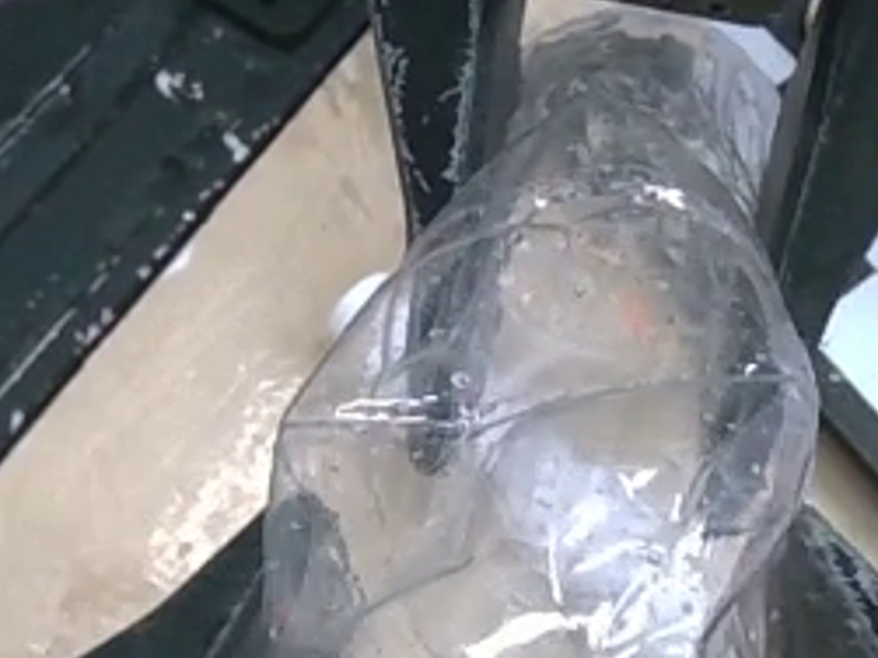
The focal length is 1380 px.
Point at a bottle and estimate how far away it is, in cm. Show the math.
Pixel: (540, 470)
Edge pixels: (266, 589), (765, 621)
Apparent size = √((765 − 266)² + (621 − 589)²) = 500 px
True size ≈ 4.1 cm
Distance from the camera = focal length × true size / apparent size = 1380 × 4.1 / 500 = 11.3 cm
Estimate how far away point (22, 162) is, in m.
0.412
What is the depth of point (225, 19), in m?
0.448
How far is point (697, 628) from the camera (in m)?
0.107
